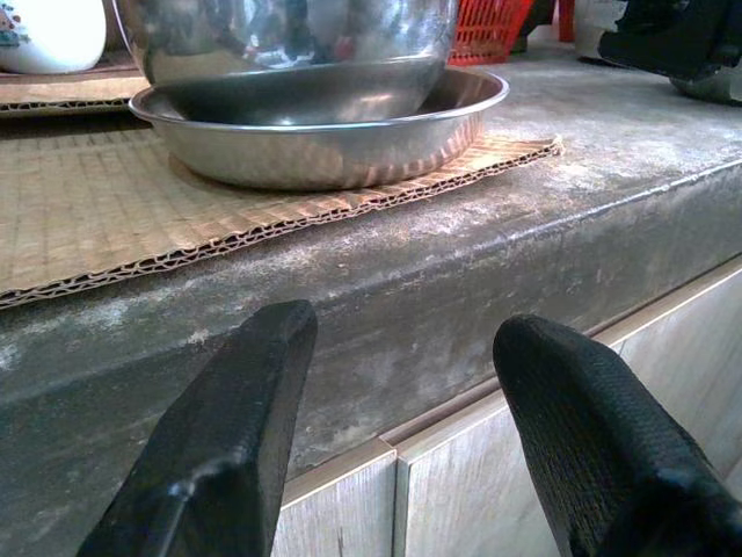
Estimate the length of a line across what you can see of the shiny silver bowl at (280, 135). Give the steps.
Real span ≈ 12.6 cm
Opposite edges: (166, 144), (481, 122)
Span in the image = sqrt((481 - 166)^2 + (144 - 122)^2) = 316 px
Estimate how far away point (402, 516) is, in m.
0.225
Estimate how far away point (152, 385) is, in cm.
12.1
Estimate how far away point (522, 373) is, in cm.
9.1
